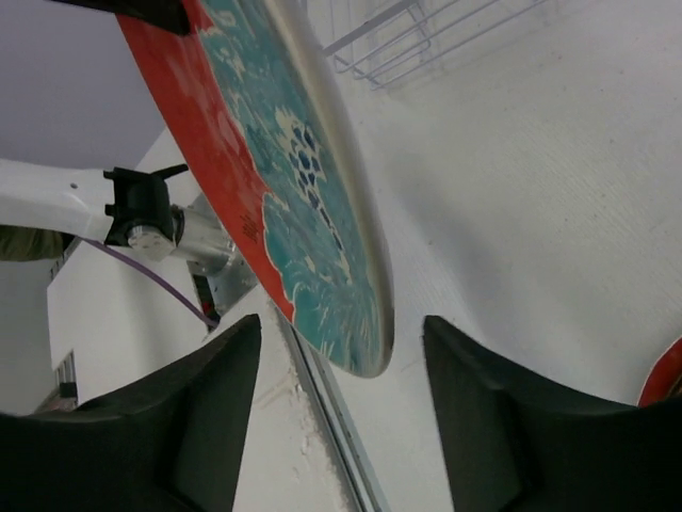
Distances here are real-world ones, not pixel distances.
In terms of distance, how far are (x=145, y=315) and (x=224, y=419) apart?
2.116 feet

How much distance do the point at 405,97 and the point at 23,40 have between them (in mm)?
527

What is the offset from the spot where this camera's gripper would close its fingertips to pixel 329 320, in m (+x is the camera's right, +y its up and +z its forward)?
(-0.006, -0.005, 0.045)

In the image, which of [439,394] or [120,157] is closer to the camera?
[439,394]

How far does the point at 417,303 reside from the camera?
39.6cm

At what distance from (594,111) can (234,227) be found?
11.63 inches

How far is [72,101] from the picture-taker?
64.9 cm

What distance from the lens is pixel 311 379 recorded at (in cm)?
45.2

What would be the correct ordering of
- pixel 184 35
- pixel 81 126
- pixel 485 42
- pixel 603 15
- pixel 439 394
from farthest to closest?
pixel 81 126 → pixel 485 42 → pixel 603 15 → pixel 184 35 → pixel 439 394

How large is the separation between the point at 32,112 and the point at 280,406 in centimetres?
59.1

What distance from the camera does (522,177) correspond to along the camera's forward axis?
0.358m

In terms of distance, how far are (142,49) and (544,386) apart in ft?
0.734

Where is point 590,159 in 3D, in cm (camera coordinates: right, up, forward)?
(19.3, 7.8, 32.8)

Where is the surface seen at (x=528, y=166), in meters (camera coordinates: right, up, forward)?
(0.155, 0.079, 0.357)

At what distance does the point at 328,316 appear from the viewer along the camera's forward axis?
19.4 centimetres

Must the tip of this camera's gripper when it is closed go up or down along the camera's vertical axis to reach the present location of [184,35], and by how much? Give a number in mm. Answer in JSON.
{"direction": "up", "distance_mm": 117}

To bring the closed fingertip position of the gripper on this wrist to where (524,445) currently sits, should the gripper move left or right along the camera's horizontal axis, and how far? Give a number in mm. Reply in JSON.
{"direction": "right", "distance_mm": 31}

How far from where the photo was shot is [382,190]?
17.56 inches

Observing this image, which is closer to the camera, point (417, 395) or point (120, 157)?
point (417, 395)

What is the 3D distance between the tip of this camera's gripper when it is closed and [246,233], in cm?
11.7

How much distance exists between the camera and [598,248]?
12.34 inches

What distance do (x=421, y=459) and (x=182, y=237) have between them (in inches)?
14.24

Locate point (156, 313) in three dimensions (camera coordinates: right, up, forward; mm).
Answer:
(-300, -85, 658)

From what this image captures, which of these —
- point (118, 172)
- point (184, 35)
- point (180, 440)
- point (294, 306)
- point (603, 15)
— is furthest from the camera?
point (118, 172)

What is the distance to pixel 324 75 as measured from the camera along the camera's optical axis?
8.0 centimetres

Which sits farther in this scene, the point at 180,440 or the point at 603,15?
the point at 603,15

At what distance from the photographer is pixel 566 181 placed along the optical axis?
13.23 inches
